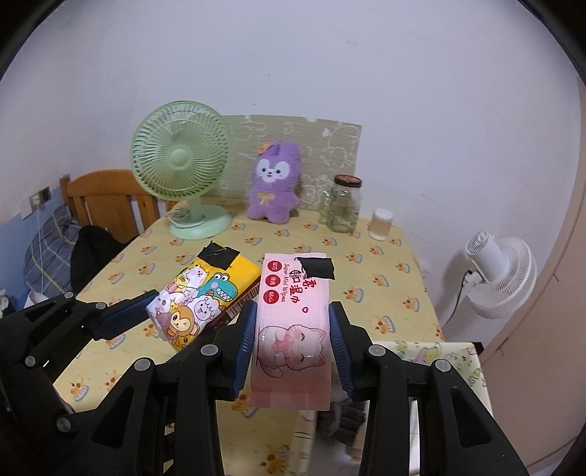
camera-to-spot at pixel <272, 431> distance (cm):
19.5
camera-to-spot at pixel <347, 165> distance (cm):
59.7
camera-to-spot at pixel <310, 416> distance (cm):
13.9
